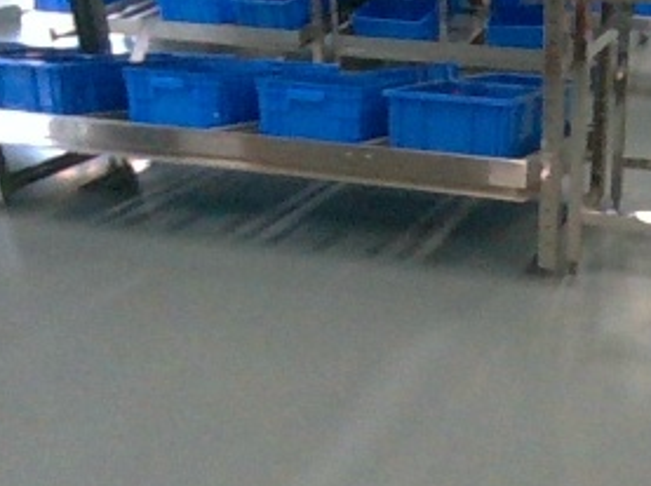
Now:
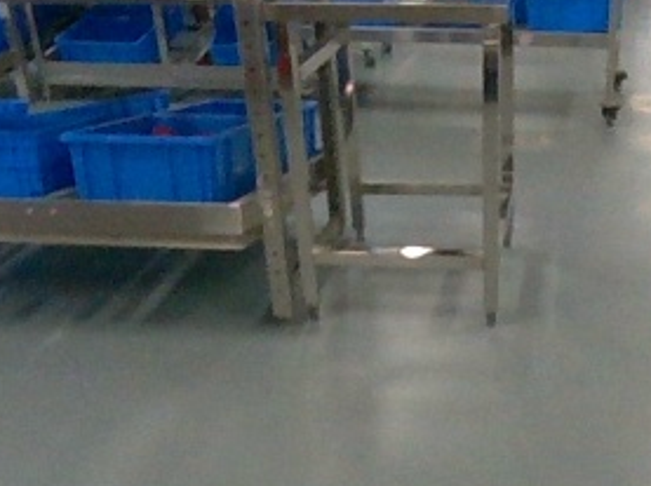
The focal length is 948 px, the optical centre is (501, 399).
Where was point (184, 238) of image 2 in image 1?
[473, 187]
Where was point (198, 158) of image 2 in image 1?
[496, 118]
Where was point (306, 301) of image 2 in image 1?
[568, 257]
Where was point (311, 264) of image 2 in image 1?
[577, 223]
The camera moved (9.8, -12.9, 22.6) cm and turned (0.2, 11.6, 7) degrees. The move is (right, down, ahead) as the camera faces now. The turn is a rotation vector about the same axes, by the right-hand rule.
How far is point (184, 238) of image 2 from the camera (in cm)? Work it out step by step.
Match in image 1: (473, 187)
Lens distortion: small
Without the rotation = (473, 187) rotated by (-0.2, -11.6, -7) degrees = (251, 201)
Disparity in x = 251 - 184 = 67 px
Pixels from centre = 251 - 501 = -250 px
Depth = (focal length · move right - pixels from centre · move ahead) / disparity = (948 · 9.8 - (-250) · 22.6) / 67 = (9290.4 - (-5650)) / 67 = 14940.4 / 67 = 223.0 cm
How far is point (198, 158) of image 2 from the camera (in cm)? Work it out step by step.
Match in image 1: (496, 118)
Lens distortion: small
Without the rotation = (496, 118) rotated by (-0.2, -11.6, -7) degrees = (266, 129)
Disparity in x = 266 - 198 = 68 px
Pixels from centre = 266 - 501 = -235 px
Depth = (focal length · move right - pixels from centre · move ahead) / disparity = (948 · 9.8 - (-235) · 22.6) / 68 = (9290.4 - (-5311)) / 68 = 14601.4 / 68 = 214.7 cm
